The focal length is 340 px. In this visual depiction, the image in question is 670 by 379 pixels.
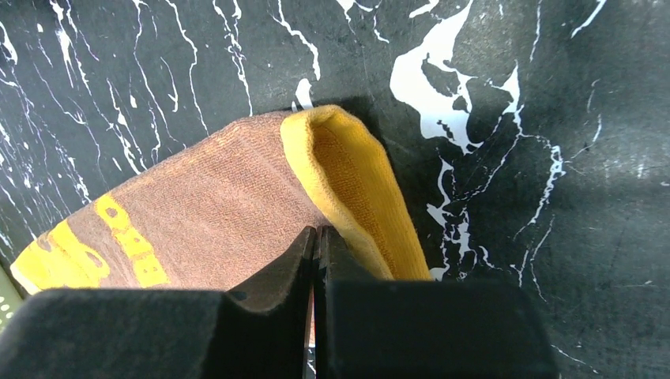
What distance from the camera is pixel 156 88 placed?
18.3 centimetres

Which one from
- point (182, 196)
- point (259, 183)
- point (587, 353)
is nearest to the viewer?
point (587, 353)

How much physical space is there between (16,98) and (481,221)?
13.99 inches

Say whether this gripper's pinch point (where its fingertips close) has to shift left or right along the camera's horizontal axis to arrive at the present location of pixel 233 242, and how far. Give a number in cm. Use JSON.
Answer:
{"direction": "left", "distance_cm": 4.8}

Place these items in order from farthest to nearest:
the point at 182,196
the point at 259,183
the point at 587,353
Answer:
the point at 182,196 > the point at 259,183 > the point at 587,353

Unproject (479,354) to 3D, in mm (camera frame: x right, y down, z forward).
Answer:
(13, 14, 30)

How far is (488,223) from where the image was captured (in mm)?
121

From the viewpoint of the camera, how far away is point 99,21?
7.29 inches

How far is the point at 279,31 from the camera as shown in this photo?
133mm

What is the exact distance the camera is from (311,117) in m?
0.109

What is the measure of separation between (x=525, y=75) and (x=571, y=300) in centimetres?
7.8

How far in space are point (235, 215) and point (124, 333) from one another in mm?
152

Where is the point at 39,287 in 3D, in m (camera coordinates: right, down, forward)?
(-0.358, 0.115, 0.409)

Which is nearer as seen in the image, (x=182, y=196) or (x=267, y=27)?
(x=267, y=27)

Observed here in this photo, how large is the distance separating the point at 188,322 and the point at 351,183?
0.104 metres

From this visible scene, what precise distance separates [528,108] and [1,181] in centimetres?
50.6

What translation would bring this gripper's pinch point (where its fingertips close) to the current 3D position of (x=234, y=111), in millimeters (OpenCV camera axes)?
(-39, -55, 12)

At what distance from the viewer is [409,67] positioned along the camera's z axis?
0.374 feet

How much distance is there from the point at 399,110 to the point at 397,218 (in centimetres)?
4.1

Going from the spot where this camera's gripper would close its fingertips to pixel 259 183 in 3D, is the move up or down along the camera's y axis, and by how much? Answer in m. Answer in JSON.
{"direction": "up", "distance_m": 0.022}

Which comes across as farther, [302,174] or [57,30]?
[57,30]

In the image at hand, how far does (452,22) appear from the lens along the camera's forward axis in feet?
0.337

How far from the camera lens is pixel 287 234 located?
16.5 cm

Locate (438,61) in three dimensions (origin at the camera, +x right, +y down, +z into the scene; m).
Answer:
(0.033, -0.042, 0.109)

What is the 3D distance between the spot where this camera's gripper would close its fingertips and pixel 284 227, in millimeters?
22

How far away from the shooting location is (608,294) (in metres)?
0.110
